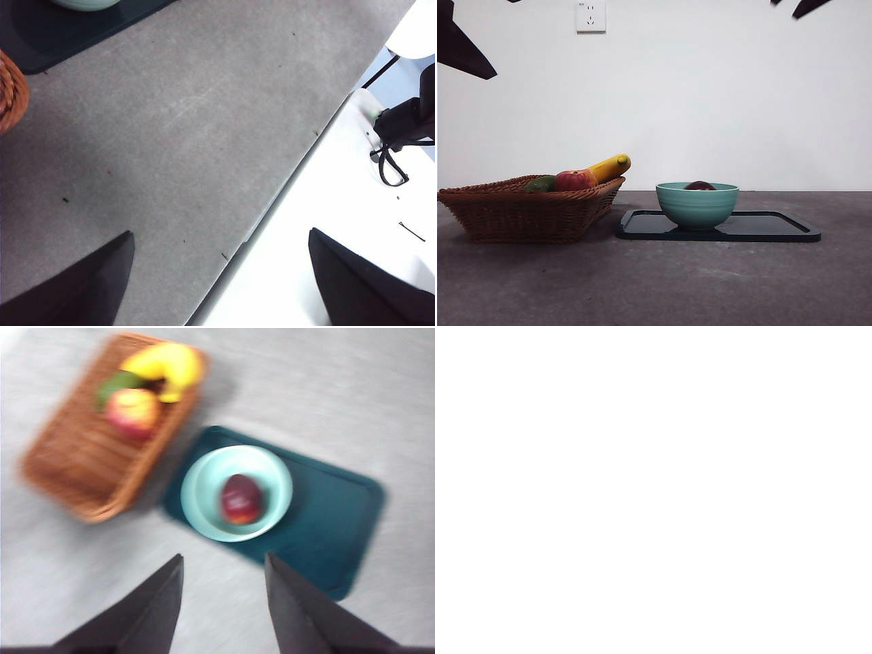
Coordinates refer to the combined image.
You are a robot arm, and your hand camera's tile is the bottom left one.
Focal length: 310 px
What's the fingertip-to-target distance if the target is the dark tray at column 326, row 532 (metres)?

0.280 metres.

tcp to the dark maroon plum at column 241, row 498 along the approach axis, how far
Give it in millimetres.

219 millimetres.

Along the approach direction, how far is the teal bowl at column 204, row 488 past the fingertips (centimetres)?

26.1 centimetres.

